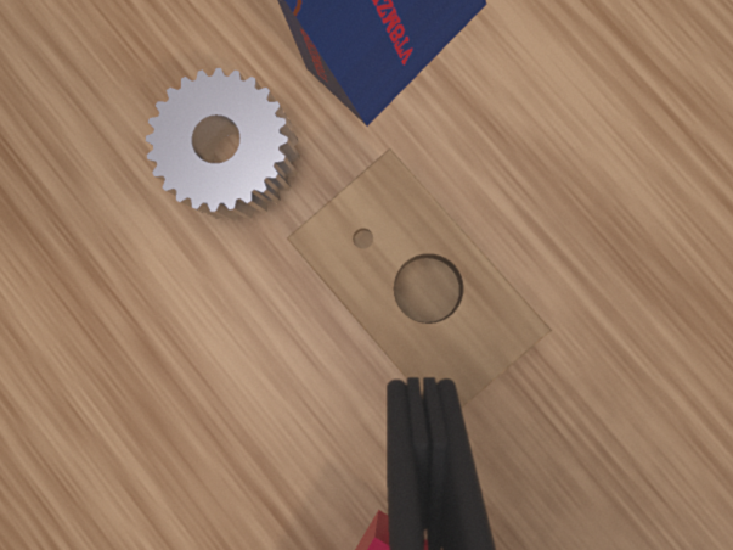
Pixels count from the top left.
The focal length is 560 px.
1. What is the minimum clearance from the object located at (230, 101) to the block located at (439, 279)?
roughly 0.6 in
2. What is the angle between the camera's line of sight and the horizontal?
roughly 84 degrees
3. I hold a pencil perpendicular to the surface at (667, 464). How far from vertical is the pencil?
roughly 0 degrees
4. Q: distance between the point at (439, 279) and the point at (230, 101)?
roughly 3.0 in
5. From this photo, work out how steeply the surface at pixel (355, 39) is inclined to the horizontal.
roughly 63 degrees
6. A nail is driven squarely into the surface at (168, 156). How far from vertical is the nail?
roughly 0 degrees
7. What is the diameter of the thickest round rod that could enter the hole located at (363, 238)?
roughly 0.2 in
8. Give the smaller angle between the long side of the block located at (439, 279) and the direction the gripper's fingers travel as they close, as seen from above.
roughly 50 degrees
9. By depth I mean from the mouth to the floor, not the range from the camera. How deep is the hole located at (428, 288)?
roughly 0.5 in
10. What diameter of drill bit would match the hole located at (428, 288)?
roughly 0.7 in
